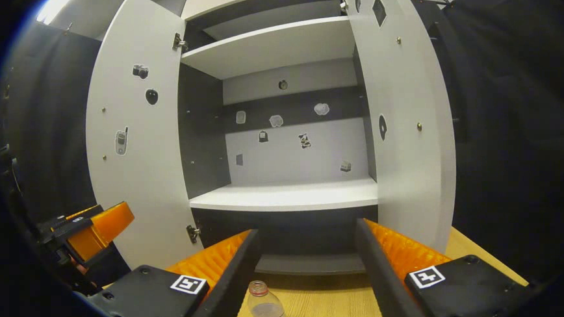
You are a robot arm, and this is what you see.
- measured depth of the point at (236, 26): 575 millimetres.
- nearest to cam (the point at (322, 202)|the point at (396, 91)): The point at (396, 91).
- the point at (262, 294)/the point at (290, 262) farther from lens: The point at (290, 262).
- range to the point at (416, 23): 121 millimetres.
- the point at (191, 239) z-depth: 540 millimetres.
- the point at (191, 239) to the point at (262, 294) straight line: 347 millimetres.
